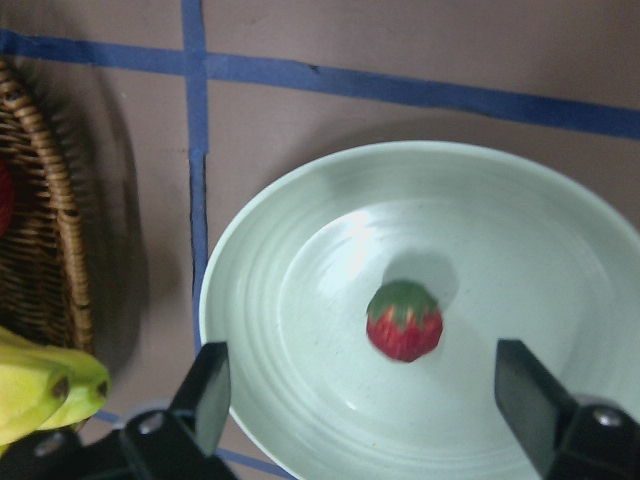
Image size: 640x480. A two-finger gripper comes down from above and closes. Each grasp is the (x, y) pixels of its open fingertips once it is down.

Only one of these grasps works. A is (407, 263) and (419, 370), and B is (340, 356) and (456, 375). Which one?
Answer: A

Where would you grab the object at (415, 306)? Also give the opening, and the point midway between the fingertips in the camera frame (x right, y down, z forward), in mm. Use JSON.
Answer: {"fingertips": [[345, 307], [467, 332]], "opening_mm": 54, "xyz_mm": [34, 35, 204]}

